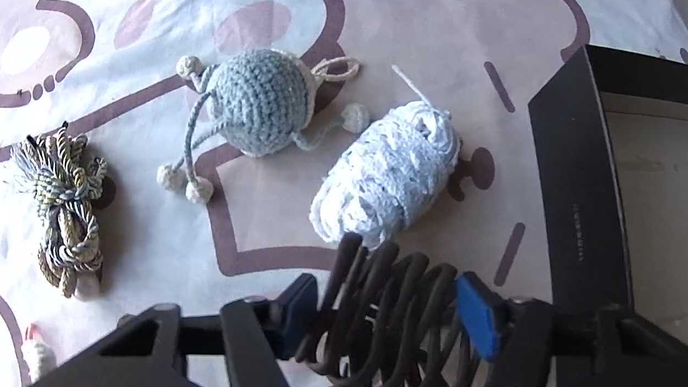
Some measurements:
- camera range to the white yarn ball at (x=387, y=178): 7.0in
- distance between the white yarn ball at (x=387, y=178) and the black box at (x=673, y=213): 8.2in
- the white yarn ball at (x=387, y=178) overall length: 3.2in
- width of the white yarn ball at (x=387, y=178) in scene: 1.8in
